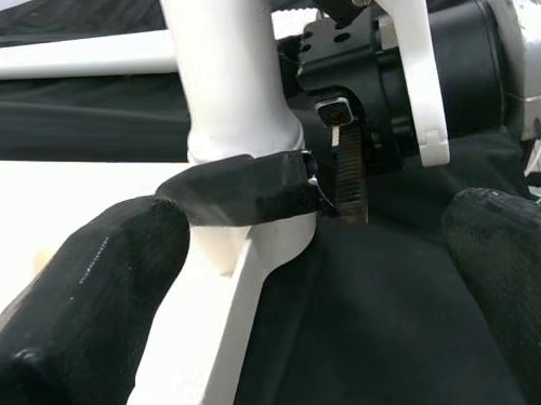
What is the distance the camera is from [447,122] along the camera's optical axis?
142 mm

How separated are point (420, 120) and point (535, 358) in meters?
0.08

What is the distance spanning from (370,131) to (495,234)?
73mm

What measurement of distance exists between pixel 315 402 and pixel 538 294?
0.353ft

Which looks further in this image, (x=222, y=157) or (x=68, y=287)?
(x=222, y=157)

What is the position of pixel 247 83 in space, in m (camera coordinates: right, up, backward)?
(-0.008, 0.040, -0.145)

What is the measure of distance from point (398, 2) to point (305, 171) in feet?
0.18

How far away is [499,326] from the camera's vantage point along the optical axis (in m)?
0.08

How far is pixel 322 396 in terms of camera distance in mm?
157

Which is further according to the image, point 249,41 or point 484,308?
point 249,41

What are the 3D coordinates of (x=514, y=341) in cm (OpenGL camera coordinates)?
(4.2, -2.4, -7.6)

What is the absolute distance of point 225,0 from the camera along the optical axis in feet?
0.44

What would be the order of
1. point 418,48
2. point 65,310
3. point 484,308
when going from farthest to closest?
point 418,48 → point 484,308 → point 65,310

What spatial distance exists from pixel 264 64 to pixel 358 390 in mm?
118

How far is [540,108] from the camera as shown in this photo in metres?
0.13

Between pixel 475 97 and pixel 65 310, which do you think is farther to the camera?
pixel 475 97

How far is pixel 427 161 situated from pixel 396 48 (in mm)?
38

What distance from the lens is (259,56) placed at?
0.472 ft

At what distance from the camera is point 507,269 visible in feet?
0.25

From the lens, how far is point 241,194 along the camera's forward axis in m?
0.14

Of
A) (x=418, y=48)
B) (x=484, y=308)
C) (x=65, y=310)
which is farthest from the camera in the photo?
(x=418, y=48)

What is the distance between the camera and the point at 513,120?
0.14m

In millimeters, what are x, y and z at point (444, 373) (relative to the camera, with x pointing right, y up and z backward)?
(60, -59, -153)
